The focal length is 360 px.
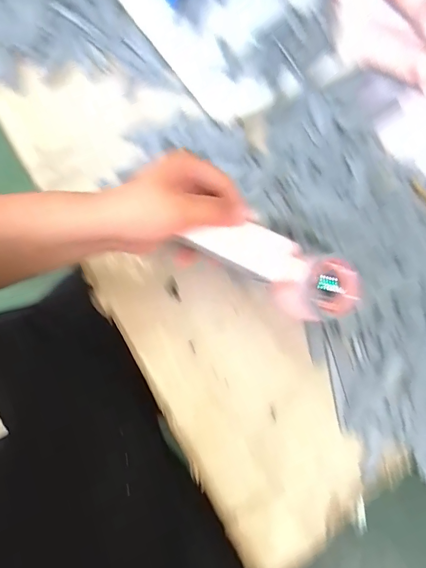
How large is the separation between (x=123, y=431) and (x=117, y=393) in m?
0.060

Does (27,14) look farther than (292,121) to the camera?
Yes

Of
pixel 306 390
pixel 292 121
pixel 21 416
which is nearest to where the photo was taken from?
pixel 306 390

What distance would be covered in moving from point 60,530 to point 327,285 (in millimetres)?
514

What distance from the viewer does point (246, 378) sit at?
0.377 metres

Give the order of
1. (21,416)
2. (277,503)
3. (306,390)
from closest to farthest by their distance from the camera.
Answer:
(277,503) → (306,390) → (21,416)

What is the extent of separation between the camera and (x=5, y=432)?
0.834 ft

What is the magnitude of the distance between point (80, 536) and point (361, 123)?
0.701 metres

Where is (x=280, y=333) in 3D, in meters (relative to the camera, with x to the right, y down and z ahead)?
(0.071, 0.053, 0.383)

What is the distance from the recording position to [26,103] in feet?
1.795

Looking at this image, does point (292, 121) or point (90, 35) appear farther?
point (90, 35)

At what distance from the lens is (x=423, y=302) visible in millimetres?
392

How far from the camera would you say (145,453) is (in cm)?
57.9

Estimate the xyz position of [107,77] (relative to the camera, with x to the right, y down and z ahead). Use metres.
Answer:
(-0.162, -0.317, 0.556)

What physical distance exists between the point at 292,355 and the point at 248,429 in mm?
87

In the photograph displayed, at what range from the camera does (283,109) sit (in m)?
0.482

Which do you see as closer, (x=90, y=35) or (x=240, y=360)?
(x=240, y=360)

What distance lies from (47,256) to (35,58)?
15.43 inches

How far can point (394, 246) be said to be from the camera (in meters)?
0.413

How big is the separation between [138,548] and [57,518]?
0.412ft

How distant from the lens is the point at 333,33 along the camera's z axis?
529mm

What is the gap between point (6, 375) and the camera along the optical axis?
20.45 inches

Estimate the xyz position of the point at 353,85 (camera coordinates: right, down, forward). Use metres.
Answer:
(0.193, -0.272, 0.497)
